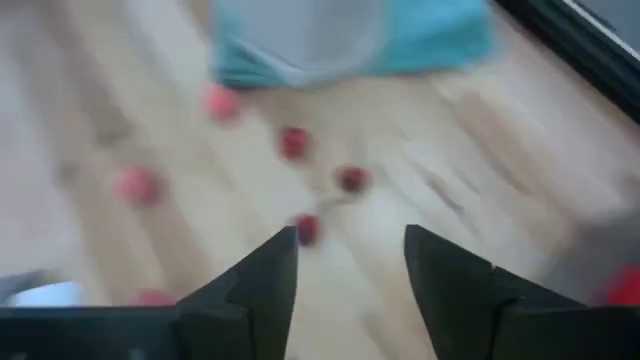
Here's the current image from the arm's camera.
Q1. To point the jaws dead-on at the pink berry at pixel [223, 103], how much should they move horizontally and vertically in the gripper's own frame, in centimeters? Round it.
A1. left 9 centimeters and up 2 centimeters

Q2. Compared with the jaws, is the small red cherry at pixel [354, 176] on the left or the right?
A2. right

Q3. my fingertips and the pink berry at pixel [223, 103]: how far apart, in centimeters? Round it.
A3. 20 centimeters

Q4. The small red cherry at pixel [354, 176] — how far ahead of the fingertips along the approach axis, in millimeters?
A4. 125 millimeters

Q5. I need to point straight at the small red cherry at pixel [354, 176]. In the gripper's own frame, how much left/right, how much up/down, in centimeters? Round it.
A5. right 1 centimeter, then down 2 centimeters

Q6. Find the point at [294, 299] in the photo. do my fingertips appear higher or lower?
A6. higher

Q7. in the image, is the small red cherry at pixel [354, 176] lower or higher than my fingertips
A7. higher

